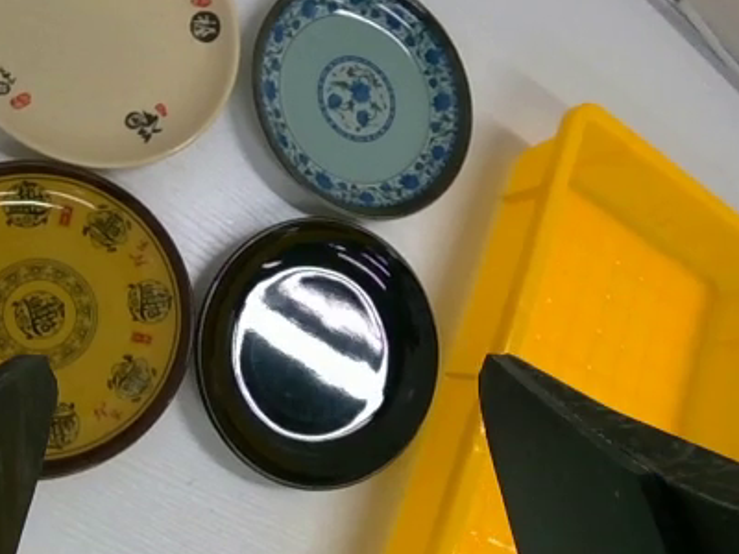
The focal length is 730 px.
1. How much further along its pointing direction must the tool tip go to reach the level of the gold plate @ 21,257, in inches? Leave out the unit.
6.0
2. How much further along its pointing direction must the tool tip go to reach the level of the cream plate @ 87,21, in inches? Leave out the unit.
10.5
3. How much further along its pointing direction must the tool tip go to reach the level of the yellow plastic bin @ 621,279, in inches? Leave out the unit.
9.9
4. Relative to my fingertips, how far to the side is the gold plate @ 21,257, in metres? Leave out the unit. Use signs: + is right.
-0.125
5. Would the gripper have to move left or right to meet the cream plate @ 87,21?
left
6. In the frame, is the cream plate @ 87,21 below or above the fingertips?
above
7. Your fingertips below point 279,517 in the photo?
no
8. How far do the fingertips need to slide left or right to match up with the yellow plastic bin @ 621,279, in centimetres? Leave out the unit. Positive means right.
24.6
